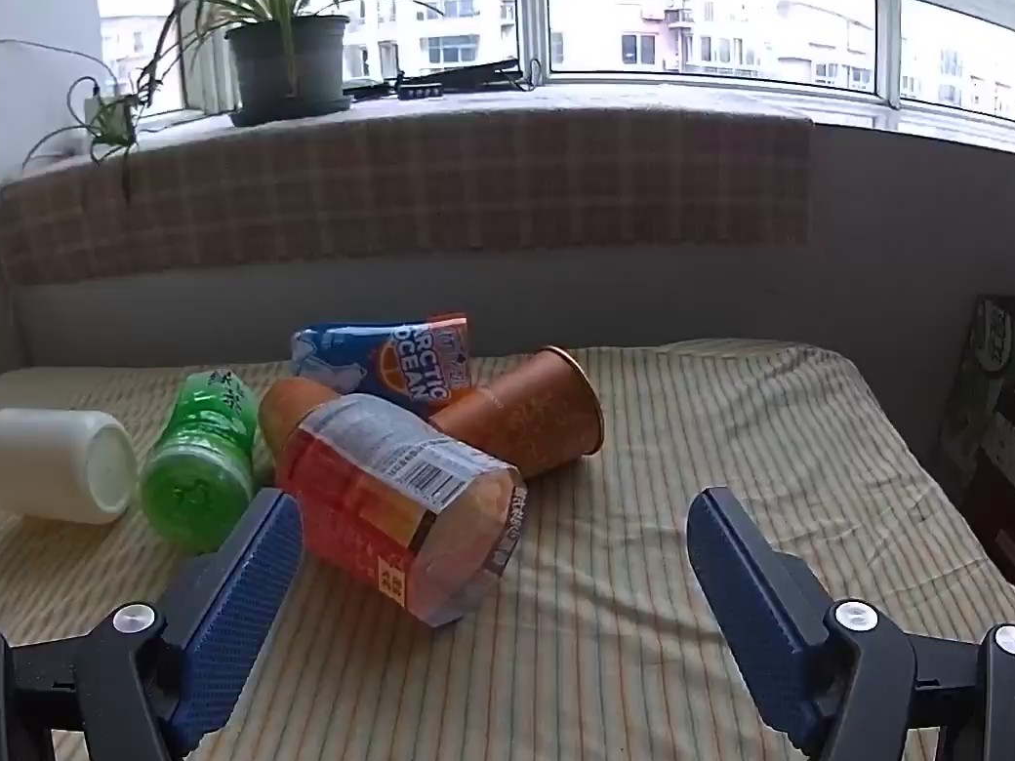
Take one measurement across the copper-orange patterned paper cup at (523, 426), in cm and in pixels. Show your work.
Actual size: about 5.9 cm
Endpoints: (496, 378), (549, 470)
Size in the image = sqrt((549 - 496)^2 + (470 - 378)^2) = 106 px
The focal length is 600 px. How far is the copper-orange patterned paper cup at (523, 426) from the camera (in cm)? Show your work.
Distance = focal length * actual size / size in the image = 600 * 5.9 / 106 = 33.4 cm
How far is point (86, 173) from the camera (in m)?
0.53
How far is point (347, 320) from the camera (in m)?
0.59
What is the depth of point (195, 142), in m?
0.52
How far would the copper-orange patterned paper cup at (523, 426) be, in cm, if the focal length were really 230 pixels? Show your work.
Distance = focal length * actual size / size in the image = 230 * 5.9 / 106 = 12.8 cm
